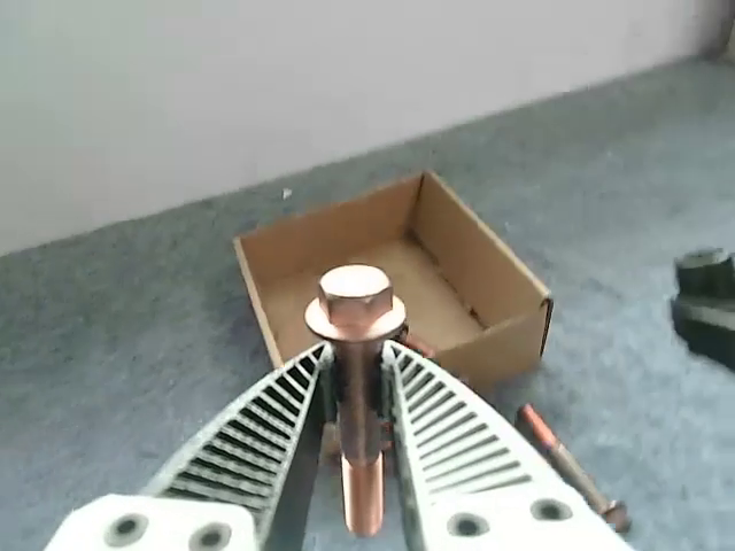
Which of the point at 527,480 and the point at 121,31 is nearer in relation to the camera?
the point at 527,480

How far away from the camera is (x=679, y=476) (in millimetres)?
258

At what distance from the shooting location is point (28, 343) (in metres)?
0.382

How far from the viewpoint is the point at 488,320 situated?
33.5cm

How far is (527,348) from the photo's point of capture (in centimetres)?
30.1

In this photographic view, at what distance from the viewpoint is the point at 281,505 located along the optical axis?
85 mm

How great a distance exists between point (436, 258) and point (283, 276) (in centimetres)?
11.6

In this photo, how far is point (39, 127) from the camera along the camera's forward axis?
1.344 ft

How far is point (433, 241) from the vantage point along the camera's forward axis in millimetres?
386

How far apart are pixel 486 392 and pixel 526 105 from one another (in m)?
0.356

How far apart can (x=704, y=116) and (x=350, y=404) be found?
522 mm

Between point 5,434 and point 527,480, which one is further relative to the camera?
point 5,434

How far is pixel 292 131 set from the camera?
47.9 cm

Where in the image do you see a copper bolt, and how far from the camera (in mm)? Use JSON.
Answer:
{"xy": [356, 309], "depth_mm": 108}

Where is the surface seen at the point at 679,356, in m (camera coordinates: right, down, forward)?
(0.185, 0.047, 0.307)

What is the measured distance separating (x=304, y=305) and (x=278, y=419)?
272 mm

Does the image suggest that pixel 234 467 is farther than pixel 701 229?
No

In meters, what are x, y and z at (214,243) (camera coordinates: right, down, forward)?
(-0.130, -0.027, 0.442)
